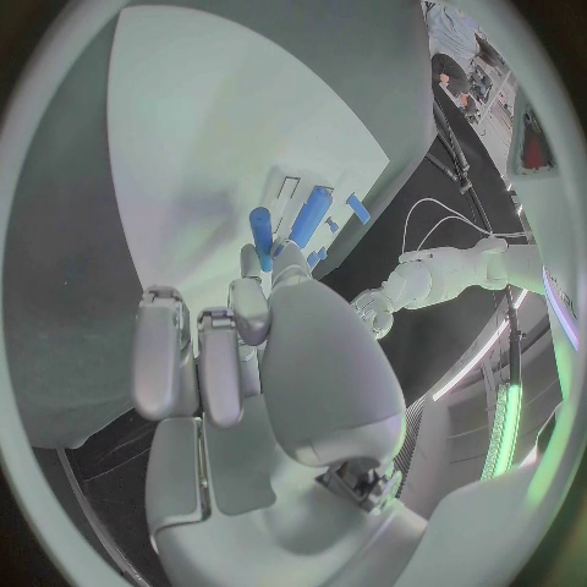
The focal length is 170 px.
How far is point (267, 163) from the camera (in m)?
0.110
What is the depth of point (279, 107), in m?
0.080
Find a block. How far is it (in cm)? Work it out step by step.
Location: (307, 217)
Edges: (301, 210), (320, 221)
Size in pixels = sqrt((320 - 301)^2 + (221 - 210)^2) = 22 px
Actual size ≈ 2.2 cm
Distance from the camera = focal length * actual size / size in pixels = 170 * 2.2 / 22 = 17.0 cm
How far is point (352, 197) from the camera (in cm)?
23.2
